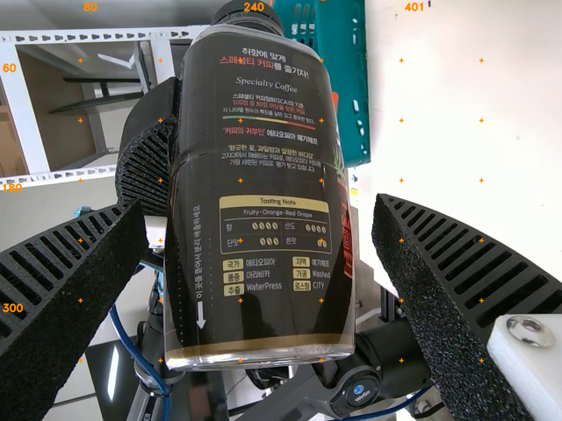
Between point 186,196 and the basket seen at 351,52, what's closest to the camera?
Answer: Point 186,196
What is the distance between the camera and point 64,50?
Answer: 0.983 m
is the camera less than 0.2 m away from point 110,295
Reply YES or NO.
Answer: YES
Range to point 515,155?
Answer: 0.300 m
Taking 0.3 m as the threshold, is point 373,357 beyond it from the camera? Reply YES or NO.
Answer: YES
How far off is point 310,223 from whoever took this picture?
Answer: 0.091 m
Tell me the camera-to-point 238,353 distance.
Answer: 0.089 m
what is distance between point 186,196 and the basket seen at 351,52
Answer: 0.478 m
